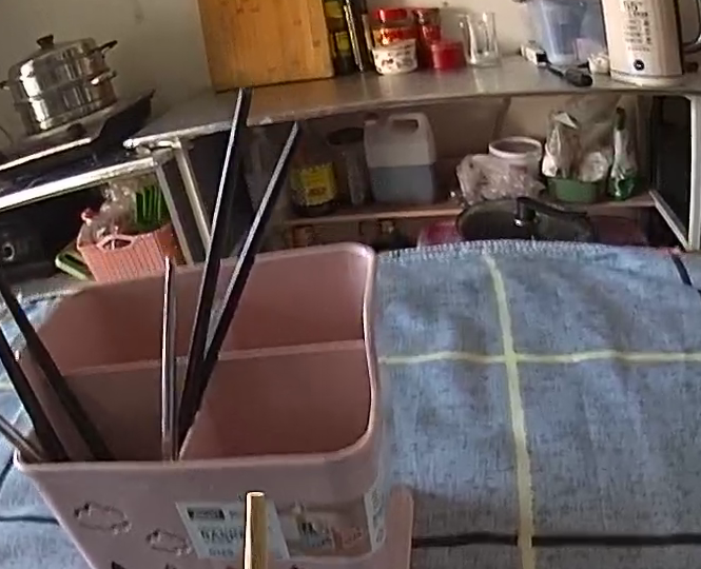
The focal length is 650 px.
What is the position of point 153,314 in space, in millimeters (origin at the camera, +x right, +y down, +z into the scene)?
(-91, 12, 293)

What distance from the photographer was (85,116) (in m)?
1.368

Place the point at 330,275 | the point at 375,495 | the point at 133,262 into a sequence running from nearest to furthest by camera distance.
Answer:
the point at 375,495 < the point at 330,275 < the point at 133,262

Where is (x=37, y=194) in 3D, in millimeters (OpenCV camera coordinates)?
(-654, -221, 1277)

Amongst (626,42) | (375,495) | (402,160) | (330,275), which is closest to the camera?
(375,495)

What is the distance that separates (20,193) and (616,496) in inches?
51.92

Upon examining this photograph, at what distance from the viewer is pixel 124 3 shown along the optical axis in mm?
1546

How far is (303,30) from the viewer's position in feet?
4.822

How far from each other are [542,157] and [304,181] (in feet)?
1.882

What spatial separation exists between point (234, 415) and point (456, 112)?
1.437 m

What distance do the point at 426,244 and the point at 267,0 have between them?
699 mm

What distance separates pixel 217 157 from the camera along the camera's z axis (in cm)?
144.9

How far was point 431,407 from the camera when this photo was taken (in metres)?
0.389

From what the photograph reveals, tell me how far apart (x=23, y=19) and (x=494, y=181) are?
1.319m

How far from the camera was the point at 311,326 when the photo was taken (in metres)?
0.285

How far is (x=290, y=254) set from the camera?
0.280 m

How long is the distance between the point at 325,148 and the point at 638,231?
0.761 meters

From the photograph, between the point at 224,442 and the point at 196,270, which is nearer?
the point at 224,442

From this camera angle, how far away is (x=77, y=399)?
26.0cm

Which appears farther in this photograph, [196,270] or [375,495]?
[196,270]

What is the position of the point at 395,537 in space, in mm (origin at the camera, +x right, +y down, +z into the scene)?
(23, 113, 278)

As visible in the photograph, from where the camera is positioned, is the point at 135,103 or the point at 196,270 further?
the point at 135,103

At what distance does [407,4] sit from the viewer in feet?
4.862
